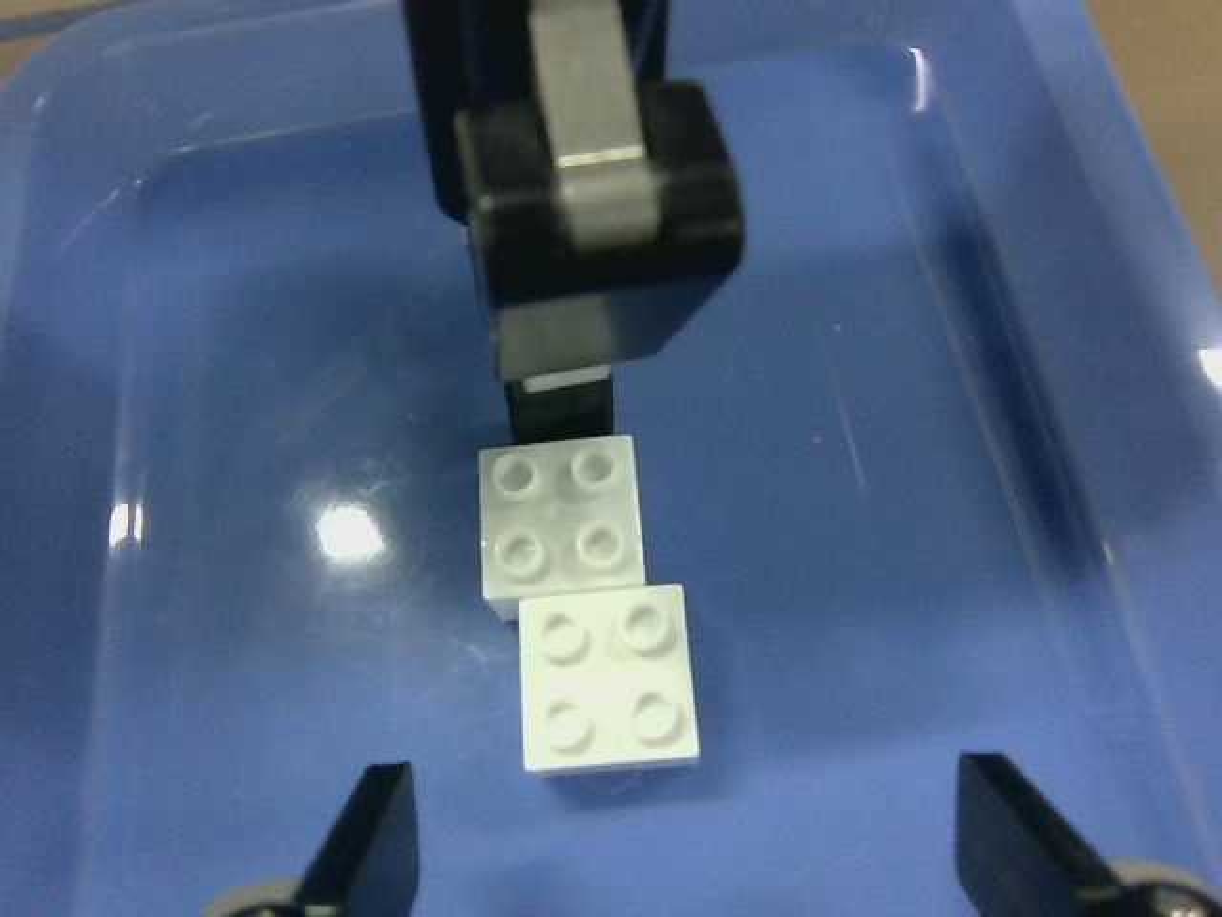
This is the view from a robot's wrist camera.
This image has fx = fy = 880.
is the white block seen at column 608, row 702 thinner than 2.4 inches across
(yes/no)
Yes.

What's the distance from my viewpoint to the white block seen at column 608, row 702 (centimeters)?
The depth is 16.1 centimeters.

